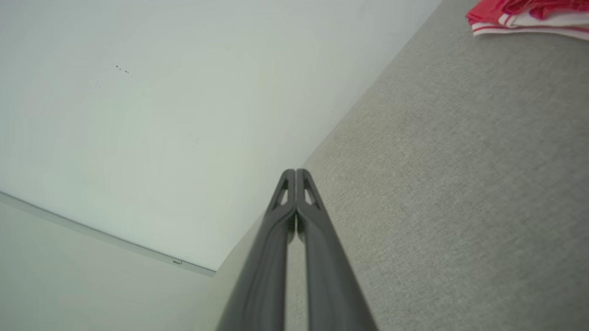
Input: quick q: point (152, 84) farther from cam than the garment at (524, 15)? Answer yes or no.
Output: yes
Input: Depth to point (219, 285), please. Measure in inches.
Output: 23.3 in
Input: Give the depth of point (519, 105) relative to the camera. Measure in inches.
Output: 6.5 in
